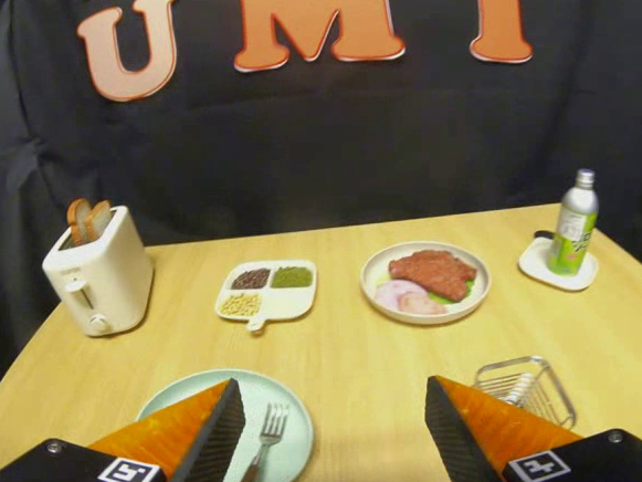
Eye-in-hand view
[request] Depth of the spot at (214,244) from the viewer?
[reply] 78.9 cm
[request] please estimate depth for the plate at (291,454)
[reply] 29.2 cm
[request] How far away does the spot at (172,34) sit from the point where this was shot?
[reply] 56.2 cm
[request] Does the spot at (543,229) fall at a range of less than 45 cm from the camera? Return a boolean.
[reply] false
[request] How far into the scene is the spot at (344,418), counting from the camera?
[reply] 34.0 cm
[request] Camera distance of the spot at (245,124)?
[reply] 67.9 cm
